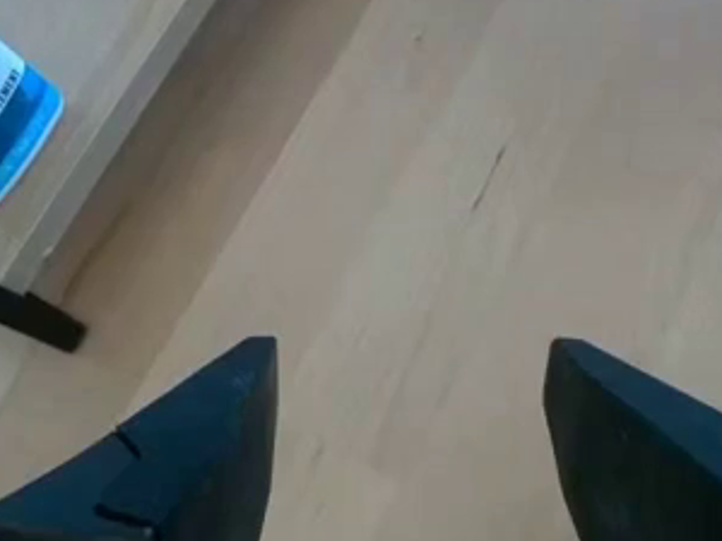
The depth of the spot at pixel (540,518) is 8.4 inches.
The z-distance from the camera to the spot at pixel (92,239) is 11.7 inches.
Seen from the camera, the spot at pixel (249,94) lies at a depth of 11.9 inches.
Judging by eye, the spot at pixel (167,260) is 11.1 inches from the camera.
The camera is separated from the spot at pixel (73,25) by 10.8 inches.
